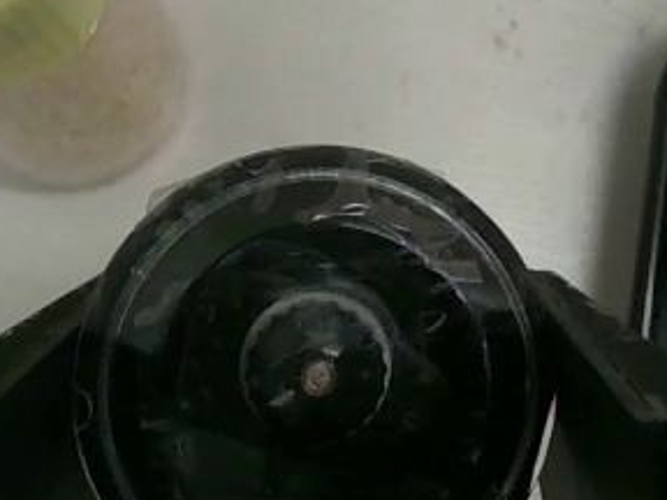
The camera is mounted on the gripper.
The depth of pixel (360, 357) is 0.115 m.
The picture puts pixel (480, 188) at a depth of 0.262 m.
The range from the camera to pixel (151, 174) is 0.260 m.
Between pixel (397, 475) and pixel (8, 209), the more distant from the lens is pixel (8, 209).
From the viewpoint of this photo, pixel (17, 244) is 0.256 m away.
